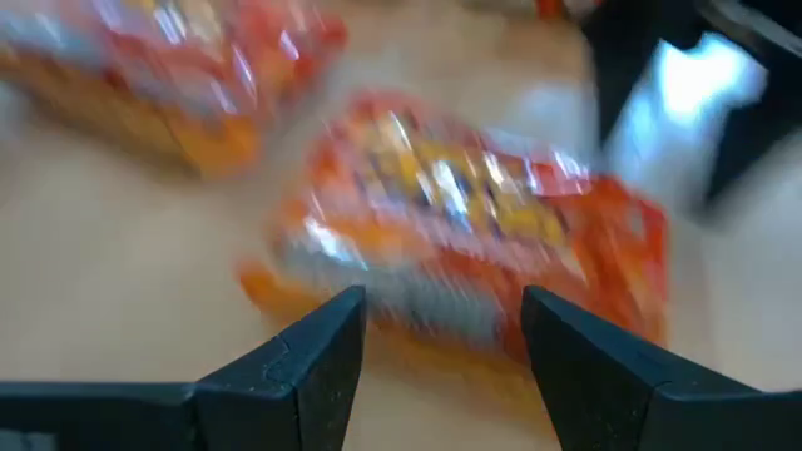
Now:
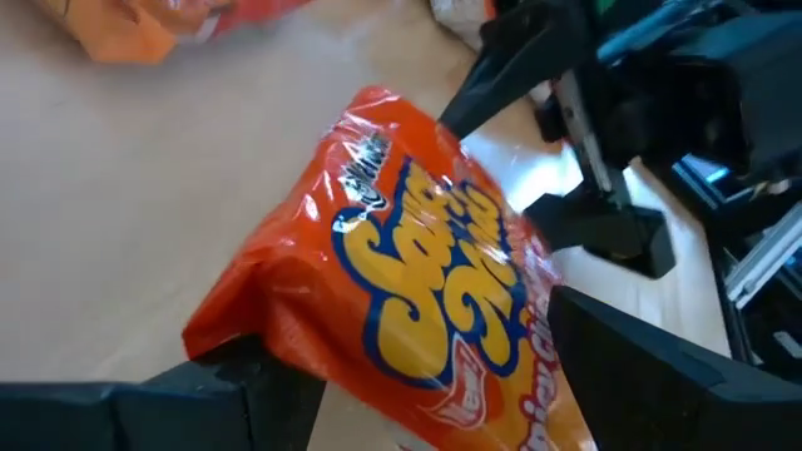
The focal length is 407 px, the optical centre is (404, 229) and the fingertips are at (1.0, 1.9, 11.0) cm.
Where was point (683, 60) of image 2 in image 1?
out of view
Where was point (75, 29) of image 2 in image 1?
[191, 156]
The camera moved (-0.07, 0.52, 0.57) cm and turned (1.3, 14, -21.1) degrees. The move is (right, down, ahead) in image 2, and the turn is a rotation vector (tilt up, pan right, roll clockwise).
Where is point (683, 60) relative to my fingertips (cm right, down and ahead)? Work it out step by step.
Match in image 1: out of view, so can't triangulate
Depth ≈ 16.5 cm
Right of the camera ≈ 11.5 cm
Down from the camera ≈ -7.0 cm
Offset = (right, down, depth) - fingertips = (11.5, -7.0, 16.5) - (1.0, 1.9, 11.0) = (10.5, -8.9, 5.5) cm
If I closed now, would that point be between the fingertips? no
